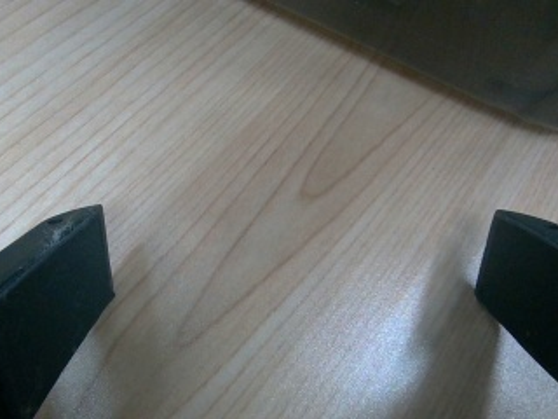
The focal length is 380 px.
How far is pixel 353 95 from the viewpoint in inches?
4.91

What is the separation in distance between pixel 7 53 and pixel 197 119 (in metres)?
0.07

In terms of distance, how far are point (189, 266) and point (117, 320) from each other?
0.02 metres

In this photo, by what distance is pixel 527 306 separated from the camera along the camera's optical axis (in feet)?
0.25

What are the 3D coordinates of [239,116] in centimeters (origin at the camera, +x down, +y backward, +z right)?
(-2.9, -11.9, -1.2)

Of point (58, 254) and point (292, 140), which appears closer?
point (58, 254)

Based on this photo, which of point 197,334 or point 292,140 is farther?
point 292,140

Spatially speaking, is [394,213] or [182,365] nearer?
[182,365]

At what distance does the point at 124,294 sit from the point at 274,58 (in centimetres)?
9.0

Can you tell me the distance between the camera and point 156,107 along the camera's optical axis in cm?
11.8

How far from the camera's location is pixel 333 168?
0.370ft

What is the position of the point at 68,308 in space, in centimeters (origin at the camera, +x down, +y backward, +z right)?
(1.8, -6.8, -3.9)

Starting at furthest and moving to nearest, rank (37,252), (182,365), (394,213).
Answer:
(394,213) → (182,365) → (37,252)

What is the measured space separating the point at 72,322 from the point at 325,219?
6.6 centimetres

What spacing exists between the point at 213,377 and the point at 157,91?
8.8cm

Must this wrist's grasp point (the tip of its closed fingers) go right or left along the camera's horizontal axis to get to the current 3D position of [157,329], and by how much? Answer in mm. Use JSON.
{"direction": "left", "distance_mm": 33}

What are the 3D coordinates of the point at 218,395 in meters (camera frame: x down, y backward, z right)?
(0.042, -0.085, -0.014)

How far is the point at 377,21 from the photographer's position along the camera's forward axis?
0.422ft

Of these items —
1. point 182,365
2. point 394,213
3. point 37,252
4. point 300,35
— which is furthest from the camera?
point 300,35

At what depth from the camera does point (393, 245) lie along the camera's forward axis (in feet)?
0.34

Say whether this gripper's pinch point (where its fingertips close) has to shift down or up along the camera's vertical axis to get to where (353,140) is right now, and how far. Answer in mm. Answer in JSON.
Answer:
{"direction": "up", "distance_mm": 29}

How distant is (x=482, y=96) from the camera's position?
127mm

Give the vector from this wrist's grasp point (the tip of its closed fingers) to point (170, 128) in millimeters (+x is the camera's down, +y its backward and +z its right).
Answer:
(-33, -1, -37)

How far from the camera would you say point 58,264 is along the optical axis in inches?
2.56

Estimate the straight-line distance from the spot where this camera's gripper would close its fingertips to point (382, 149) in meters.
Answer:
0.04

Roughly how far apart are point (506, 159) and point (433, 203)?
0.097 feet

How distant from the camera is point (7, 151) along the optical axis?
0.11m
